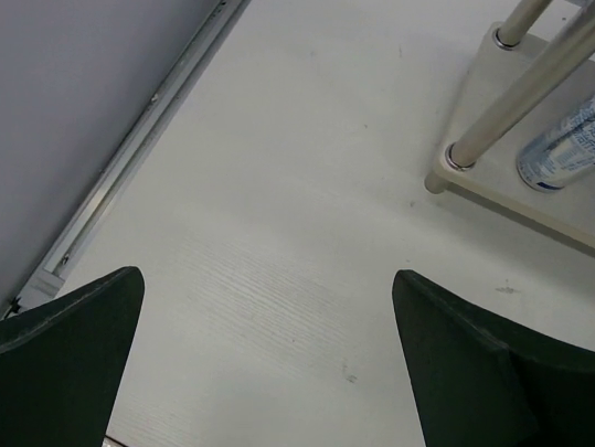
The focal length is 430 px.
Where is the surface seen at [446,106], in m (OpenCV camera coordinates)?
(0.173, -0.136, 0.505)

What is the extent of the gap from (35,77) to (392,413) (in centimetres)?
41.7

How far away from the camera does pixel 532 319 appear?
43.3 cm

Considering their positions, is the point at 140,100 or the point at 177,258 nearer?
the point at 177,258

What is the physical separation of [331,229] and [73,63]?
28.2cm

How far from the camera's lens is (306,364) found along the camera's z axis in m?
0.402

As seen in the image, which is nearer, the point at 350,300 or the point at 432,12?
the point at 350,300

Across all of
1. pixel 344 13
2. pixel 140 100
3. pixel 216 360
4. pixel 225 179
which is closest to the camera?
pixel 216 360

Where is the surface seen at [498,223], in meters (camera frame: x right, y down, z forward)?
(0.213, 0.000, 0.464)

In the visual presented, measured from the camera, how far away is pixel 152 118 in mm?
484

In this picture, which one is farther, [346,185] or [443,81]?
[443,81]

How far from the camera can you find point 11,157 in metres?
0.345

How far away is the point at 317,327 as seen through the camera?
0.414 metres

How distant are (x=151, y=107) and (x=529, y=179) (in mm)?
407

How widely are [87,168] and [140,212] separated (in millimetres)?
83

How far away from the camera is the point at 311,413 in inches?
15.32

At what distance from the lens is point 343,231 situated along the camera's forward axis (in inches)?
17.61

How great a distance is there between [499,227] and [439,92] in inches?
6.80

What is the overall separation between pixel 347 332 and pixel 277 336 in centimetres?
6.7

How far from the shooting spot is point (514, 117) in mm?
324

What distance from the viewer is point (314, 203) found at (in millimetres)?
455

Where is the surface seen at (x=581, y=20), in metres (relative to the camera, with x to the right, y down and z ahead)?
(0.158, -0.113, 0.244)

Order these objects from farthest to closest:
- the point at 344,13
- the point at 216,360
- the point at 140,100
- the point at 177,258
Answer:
1. the point at 344,13
2. the point at 140,100
3. the point at 177,258
4. the point at 216,360
